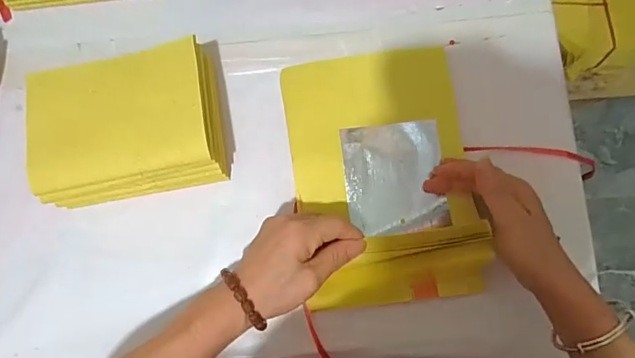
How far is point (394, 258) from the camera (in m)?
0.410
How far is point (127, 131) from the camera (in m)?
0.377
